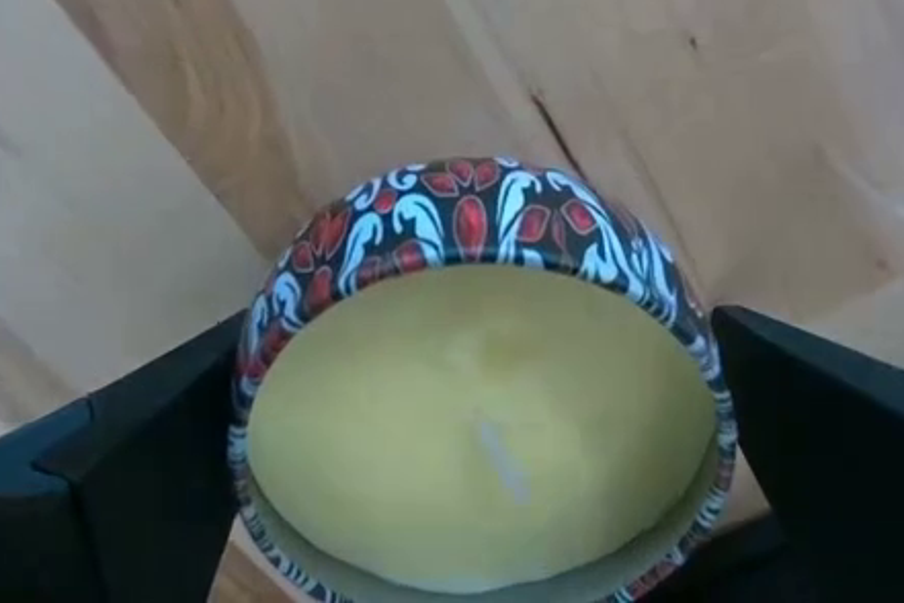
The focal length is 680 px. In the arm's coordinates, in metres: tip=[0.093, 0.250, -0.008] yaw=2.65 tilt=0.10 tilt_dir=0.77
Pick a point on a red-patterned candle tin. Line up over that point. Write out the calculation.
Red-patterned candle tin: at (480, 419)
Where the gripper would land: (511, 347)
Error right in the image ≈ -0.005 m
Error up in the image ≈ -0.010 m
Image right, in the arm's axes = (cos(yaw), sin(yaw)) = (cos(2.65), sin(2.65)) = (-0.882, 0.472)
Image up, in the arm's axes = (-sin(yaw), cos(yaw)) = (-0.472, -0.882)
Move = error right × image right + error up × image up = -0.005 × (-0.882, 0.472) + (-0.010) × (-0.472, -0.882) = (0.009, 0.006) m
Target = tip + move = (0.093, 0.250) + (0.009, 0.006) = (0.102, 0.256) m
Length of the move = √(0.009² + 0.006²) = 0.011 m
Lined up before the move (within 0.02 m)? 0.011 < 0.02, so yes
